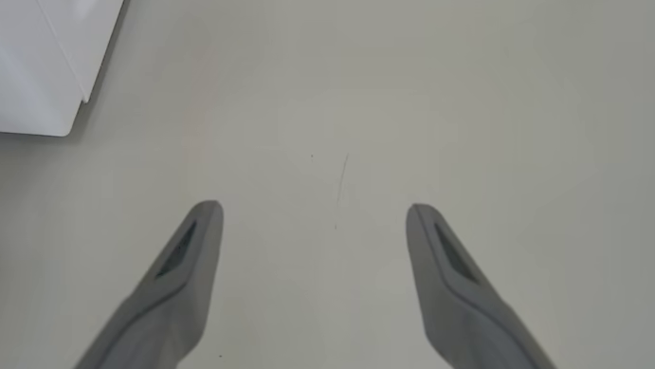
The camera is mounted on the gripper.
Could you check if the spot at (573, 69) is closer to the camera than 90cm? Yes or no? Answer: yes
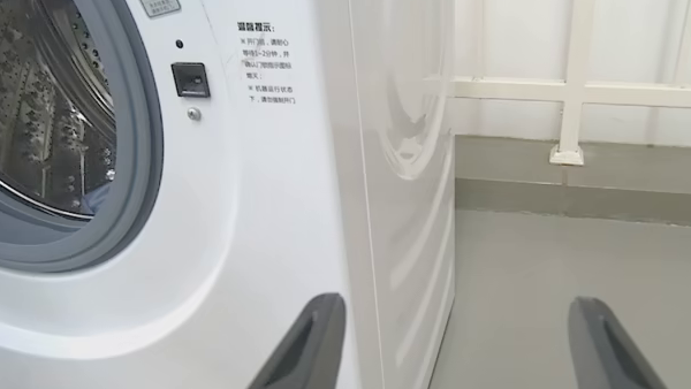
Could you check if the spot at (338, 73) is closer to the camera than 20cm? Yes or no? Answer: no
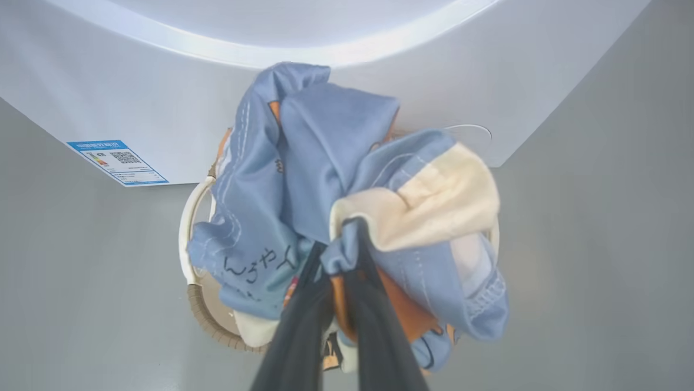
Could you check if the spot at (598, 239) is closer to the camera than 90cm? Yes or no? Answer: yes
